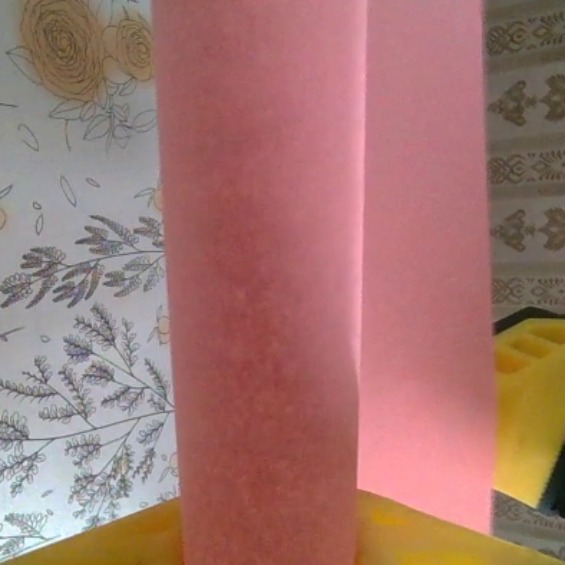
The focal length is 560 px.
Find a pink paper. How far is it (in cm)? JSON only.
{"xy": [261, 48], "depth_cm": 6.0}
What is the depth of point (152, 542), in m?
0.073
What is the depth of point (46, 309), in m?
0.215
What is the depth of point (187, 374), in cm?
6.9
